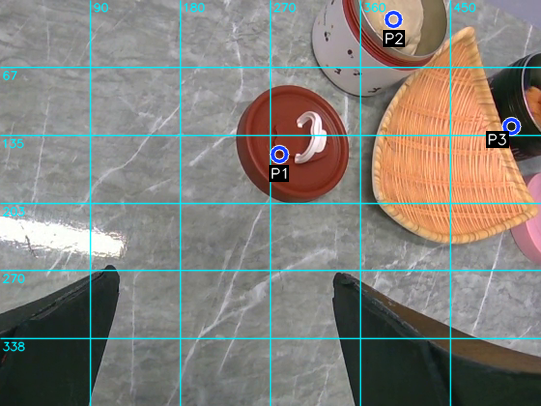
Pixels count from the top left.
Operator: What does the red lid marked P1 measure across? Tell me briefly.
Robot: That'd be about 11 cm.
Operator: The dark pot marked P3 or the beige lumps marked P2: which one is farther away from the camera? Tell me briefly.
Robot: The farther one is the dark pot.
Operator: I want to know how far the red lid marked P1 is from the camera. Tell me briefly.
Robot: Looks like 36 cm.
